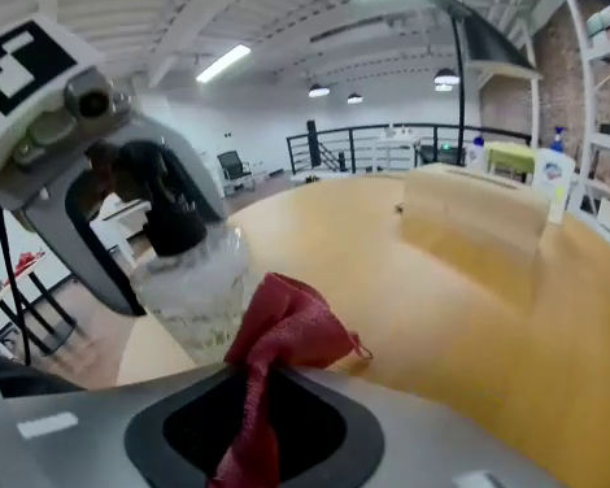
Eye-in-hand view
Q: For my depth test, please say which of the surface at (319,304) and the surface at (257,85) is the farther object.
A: the surface at (257,85)
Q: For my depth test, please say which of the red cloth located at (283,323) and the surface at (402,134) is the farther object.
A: the surface at (402,134)
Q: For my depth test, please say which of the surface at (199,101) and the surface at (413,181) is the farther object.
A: the surface at (199,101)
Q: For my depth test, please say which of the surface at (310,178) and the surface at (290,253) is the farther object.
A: the surface at (310,178)
